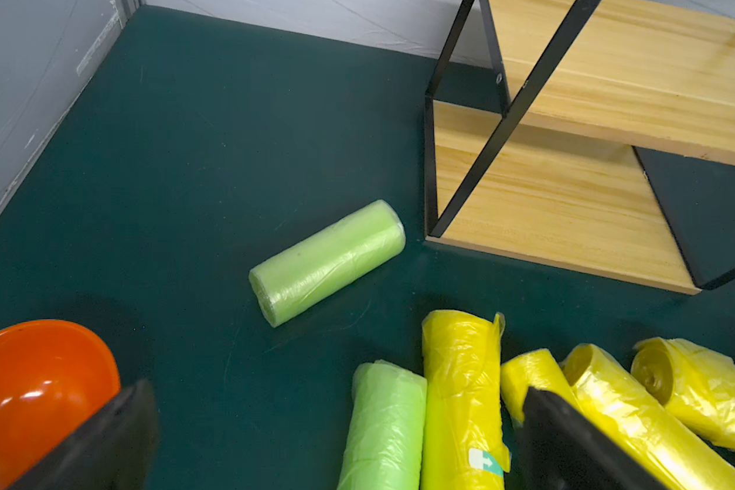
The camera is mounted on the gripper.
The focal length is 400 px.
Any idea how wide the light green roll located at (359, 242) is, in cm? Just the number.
4.9
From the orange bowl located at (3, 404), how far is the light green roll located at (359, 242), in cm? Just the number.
26.4
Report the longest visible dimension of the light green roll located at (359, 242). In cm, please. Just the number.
13.8
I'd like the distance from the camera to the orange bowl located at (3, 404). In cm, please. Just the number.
25.4
